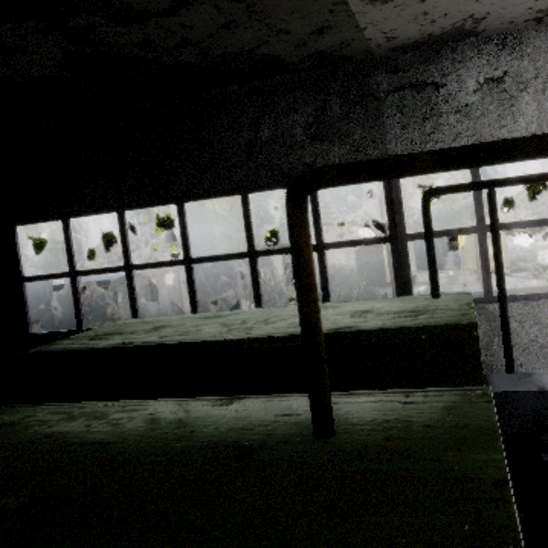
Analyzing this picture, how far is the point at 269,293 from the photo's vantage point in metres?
26.3

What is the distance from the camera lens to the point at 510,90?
7126mm

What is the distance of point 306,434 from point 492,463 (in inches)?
43.8

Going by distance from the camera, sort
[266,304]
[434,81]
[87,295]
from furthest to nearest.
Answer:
1. [266,304]
2. [87,295]
3. [434,81]

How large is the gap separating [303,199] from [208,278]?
21.8 metres

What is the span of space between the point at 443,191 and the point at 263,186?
3520mm

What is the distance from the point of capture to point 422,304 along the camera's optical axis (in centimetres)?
642

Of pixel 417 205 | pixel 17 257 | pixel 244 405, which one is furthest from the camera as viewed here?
pixel 417 205

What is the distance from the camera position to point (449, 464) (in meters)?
2.36

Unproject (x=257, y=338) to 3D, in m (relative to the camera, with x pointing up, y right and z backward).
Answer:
(-0.74, -0.16, -5.95)

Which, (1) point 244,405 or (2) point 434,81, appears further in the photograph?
(2) point 434,81

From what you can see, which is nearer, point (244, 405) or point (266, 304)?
point (244, 405)

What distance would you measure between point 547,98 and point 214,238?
51.2 ft

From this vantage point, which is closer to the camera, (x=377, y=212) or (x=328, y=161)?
(x=328, y=161)

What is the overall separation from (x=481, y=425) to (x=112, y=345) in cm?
522

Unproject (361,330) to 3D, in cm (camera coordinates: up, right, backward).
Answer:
(-63, 101, -549)

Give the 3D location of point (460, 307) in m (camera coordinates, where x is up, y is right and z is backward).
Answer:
(-0.41, 2.34, -5.87)

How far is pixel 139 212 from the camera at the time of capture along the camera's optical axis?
21.5 meters

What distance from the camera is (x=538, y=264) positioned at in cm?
2660

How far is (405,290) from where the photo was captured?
819 cm

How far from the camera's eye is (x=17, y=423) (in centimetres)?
418

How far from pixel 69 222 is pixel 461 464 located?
9762 mm

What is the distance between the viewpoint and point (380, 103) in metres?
7.88
